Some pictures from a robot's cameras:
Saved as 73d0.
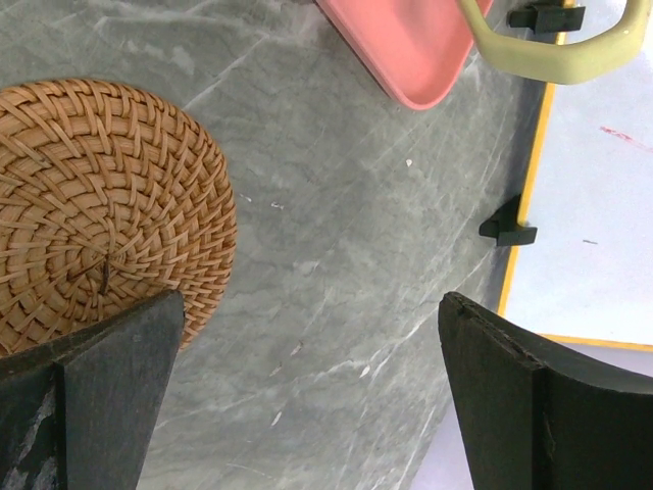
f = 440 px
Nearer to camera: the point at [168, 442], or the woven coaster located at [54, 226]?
the woven coaster located at [54, 226]
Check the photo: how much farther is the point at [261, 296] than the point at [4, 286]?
80 millimetres
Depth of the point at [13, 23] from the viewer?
102 millimetres
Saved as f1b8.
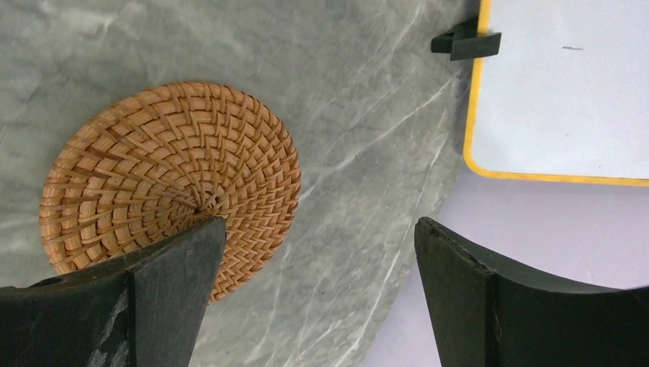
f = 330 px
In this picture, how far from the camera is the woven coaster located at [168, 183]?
127 millimetres
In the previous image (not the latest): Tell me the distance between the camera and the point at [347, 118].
196 millimetres
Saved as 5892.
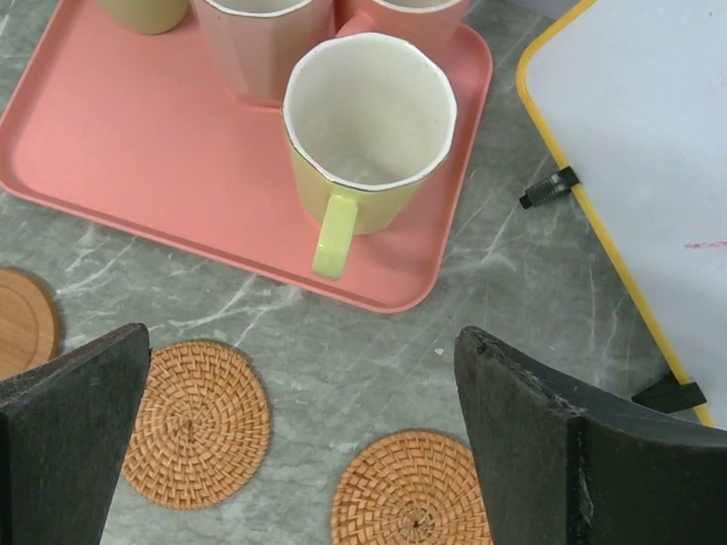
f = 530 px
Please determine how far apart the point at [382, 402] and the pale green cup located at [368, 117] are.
176 millimetres
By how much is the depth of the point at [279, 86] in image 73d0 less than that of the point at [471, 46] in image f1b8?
42 millimetres
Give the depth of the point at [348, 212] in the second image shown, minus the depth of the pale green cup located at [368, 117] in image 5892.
-88 millimetres
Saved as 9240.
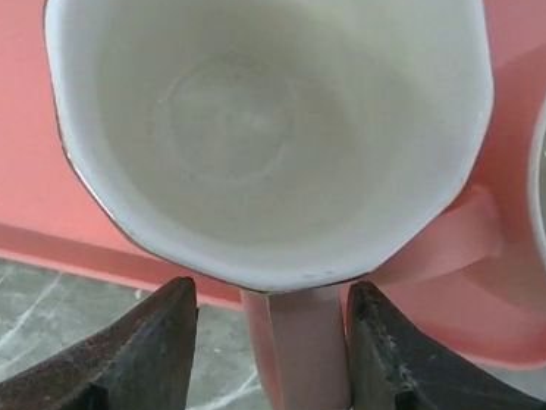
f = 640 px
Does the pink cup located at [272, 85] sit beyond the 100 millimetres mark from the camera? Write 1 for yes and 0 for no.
1
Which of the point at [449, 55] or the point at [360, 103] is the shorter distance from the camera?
the point at [449, 55]
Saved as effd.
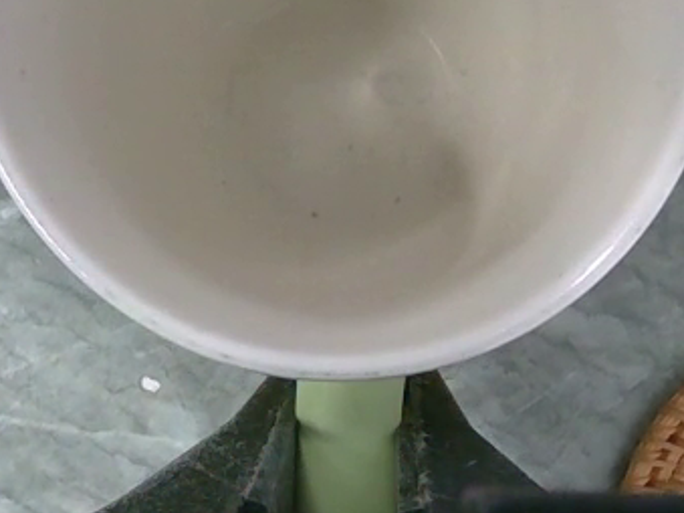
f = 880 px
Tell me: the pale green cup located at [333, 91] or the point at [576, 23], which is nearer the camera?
the point at [576, 23]
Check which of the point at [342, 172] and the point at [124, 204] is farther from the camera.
the point at [342, 172]
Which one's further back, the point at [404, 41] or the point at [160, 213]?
the point at [404, 41]
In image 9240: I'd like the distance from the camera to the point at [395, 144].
129 millimetres
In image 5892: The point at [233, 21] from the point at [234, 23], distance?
3 millimetres
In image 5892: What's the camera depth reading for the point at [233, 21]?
259 millimetres
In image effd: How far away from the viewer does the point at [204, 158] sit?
130 millimetres
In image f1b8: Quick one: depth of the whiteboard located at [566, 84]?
218 millimetres
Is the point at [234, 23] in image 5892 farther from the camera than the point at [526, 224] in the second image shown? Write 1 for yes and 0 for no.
0
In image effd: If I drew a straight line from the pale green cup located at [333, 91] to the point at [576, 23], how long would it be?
46 millimetres
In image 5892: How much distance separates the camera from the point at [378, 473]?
322 millimetres
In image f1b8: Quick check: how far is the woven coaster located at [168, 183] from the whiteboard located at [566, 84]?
246 millimetres
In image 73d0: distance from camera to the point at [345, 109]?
193 millimetres
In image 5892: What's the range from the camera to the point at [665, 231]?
325 millimetres
